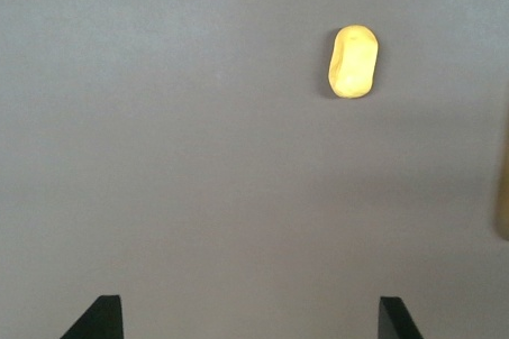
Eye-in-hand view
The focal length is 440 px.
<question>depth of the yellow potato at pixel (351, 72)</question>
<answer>Around 21.4 in.</answer>
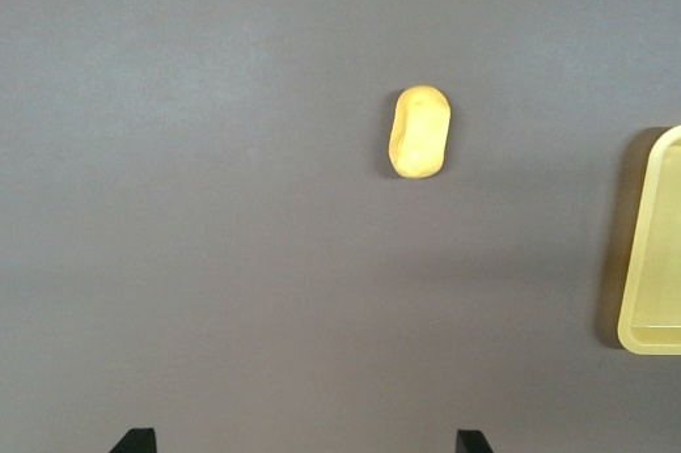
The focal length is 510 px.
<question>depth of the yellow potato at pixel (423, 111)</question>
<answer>Around 19.3 in.</answer>
